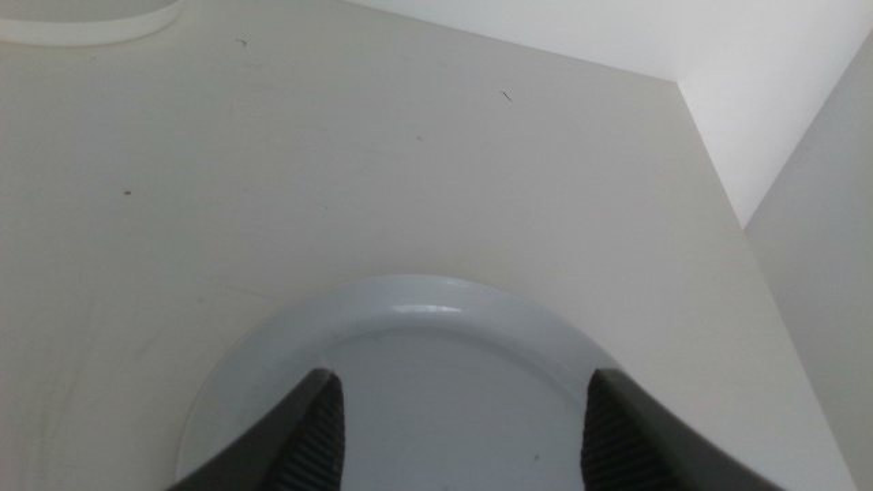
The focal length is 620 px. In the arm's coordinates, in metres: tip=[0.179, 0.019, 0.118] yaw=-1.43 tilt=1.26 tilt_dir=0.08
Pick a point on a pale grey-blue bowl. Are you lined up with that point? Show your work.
Pale grey-blue bowl: pixel (450, 375)
Where the gripper would land if lowered straight down: below the picture
Gap right in the picture: about 0.020 m
Gap up in the picture: about 0.103 m
Picture right, in the arm's axes = (cos(yaw), sin(yaw)) = (cos(-1.43), sin(-1.43)) = (0.140, -0.990)
Picture up, in the arm's axes = (-sin(yaw), cos(yaw)) = (0.990, 0.140)
Move = gap right * picture right + gap up * picture up = 0.020 * (0.140, -0.990) + 0.103 * (0.990, 0.140) = (0.105, -0.005) m
Target = tip + move = (0.179, 0.019) + (0.105, -0.005) = (0.284, 0.014) m
Distance to move = sqrt(0.105^2 + (-0.005)^2) = 0.105 m
Lined up (within 0.02 m)? 0.105 >= 0.02, so no
